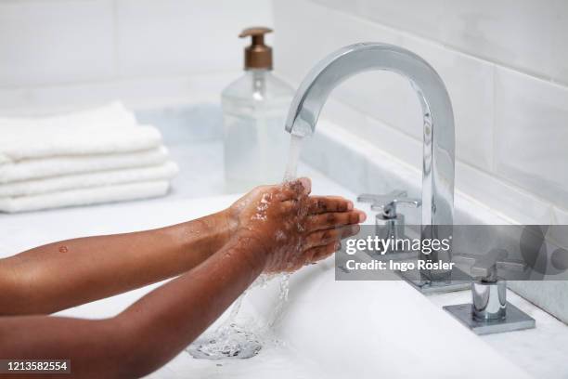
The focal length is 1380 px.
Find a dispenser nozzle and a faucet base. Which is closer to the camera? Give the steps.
Dispenser nozzle: pixel (257, 48), depth ≈ 152.8 cm
Faucet base: pixel (492, 325), depth ≈ 121.0 cm
Depths: 121.0 < 152.8
Answer: faucet base
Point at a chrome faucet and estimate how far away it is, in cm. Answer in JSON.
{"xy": [431, 136], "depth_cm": 125.1}
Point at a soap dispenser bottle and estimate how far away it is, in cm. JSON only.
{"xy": [254, 120], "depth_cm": 157.1}
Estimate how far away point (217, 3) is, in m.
1.819
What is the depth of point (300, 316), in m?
1.303
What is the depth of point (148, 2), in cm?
177.8
